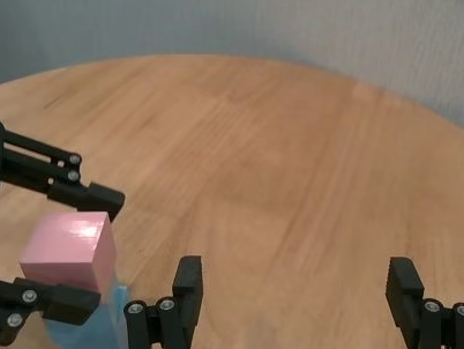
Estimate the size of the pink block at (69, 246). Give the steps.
Real span ≈ 3.8 cm
Opposite edges: (33, 236), (115, 259)
Span in pixels = sqrt((115 - 33)^2 + (259 - 236)^2) = 85 px
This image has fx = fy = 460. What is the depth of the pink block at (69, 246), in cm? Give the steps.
Distance = focal length * real span / span in pixels = 460 * 3.8 / 85 = 20.6 cm
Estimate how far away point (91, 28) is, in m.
0.772
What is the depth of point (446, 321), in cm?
13.8
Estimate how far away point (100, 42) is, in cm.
77.7
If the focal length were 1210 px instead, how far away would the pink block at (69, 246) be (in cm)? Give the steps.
Distance = focal length * real span / span in pixels = 1210 * 3.8 / 85 = 54.1 cm
